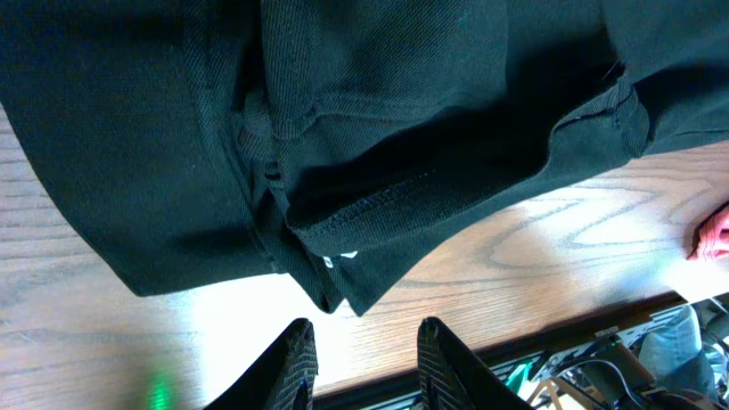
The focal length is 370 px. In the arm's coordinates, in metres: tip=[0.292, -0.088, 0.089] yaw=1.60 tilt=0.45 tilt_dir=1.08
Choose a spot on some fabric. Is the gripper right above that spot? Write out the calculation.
Fabric: at (275, 136)
Where the gripper would land: (294, 180)
Gap right in the image ≈ -0.004 m
Gap up in the image ≈ 0.021 m
Image right, in the arm's axes = (cos(yaw), sin(yaw)) = (cos(1.60), sin(1.60)) = (-0.029, 1.000)
Image up, in the arm's axes = (-sin(yaw), cos(yaw)) = (-1.000, -0.029)
Move = gap right × image right + gap up × image up = -0.004 × (-0.029, 1.000) + 0.021 × (-1.000, -0.029) = (-0.021, -0.005) m
Goal = tip + move = (0.292, -0.088) + (-0.021, -0.005) = (0.271, -0.093) m
Distance to move = √((-0.021)² + (-0.005)²) = 0.022 m
Lined up (within 0.02 m)? 0.022 ≥ 0.02, so no
